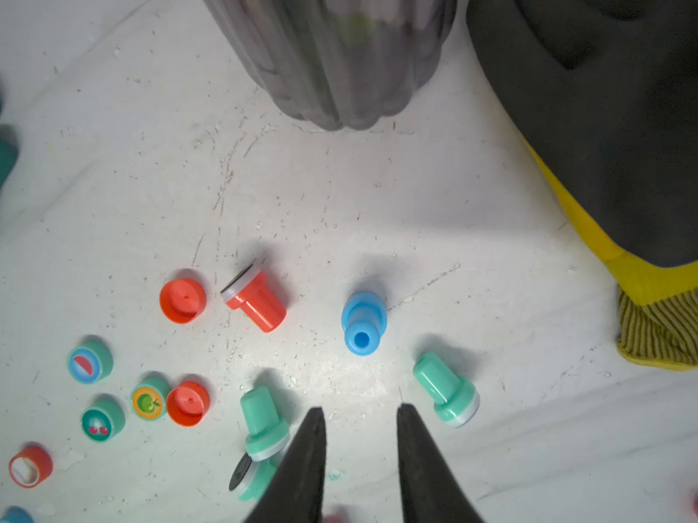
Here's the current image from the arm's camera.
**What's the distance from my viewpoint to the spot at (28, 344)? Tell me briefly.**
Estimated at 21.5 cm.

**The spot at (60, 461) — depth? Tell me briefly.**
Around 22.9 cm.

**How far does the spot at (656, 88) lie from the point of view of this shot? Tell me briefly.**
Looks like 12.9 cm.

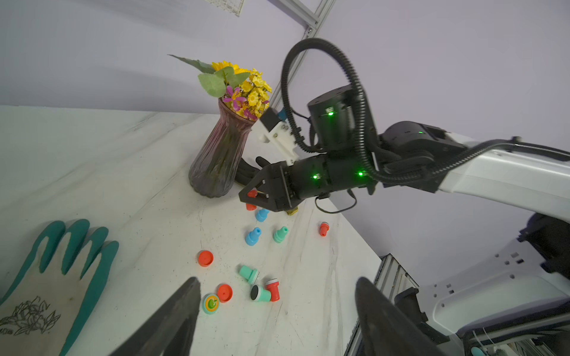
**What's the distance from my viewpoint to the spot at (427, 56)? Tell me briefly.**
Estimated at 56.0 cm.

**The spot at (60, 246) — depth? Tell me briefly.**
Around 26.3 cm.

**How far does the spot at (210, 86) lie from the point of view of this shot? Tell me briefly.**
Looks like 32.5 cm.

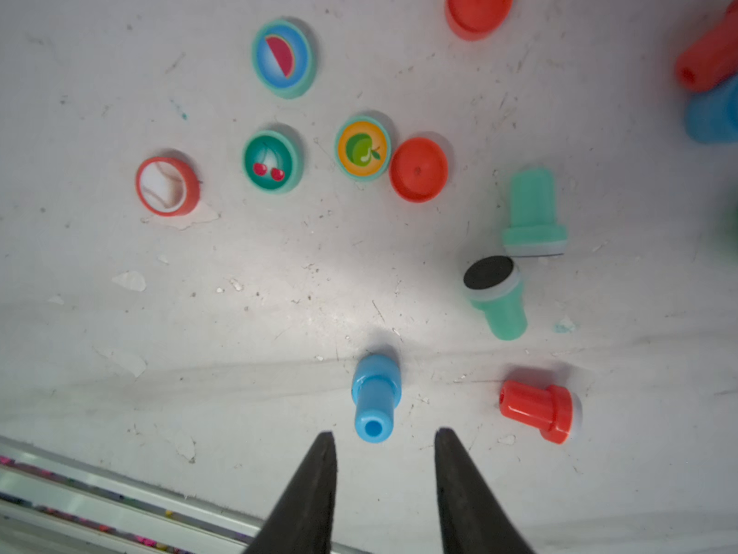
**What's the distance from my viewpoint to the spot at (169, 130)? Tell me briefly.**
Estimated at 15.0 cm.

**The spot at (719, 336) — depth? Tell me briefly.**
Around 15.5 cm.

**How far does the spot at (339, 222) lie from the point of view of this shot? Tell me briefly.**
Looks like 15.5 cm.

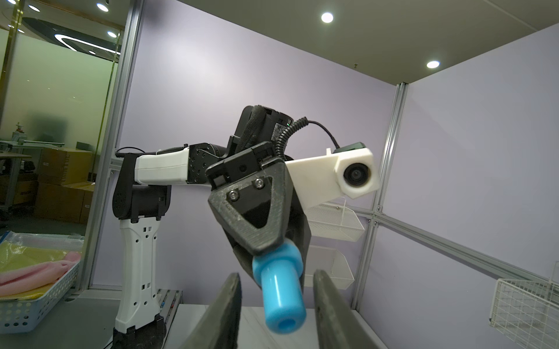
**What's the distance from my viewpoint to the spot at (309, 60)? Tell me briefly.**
Estimated at 75.7 cm.

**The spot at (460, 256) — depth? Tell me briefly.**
Around 53.5 cm.

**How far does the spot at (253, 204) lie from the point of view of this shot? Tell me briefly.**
Looks like 14.7 cm.

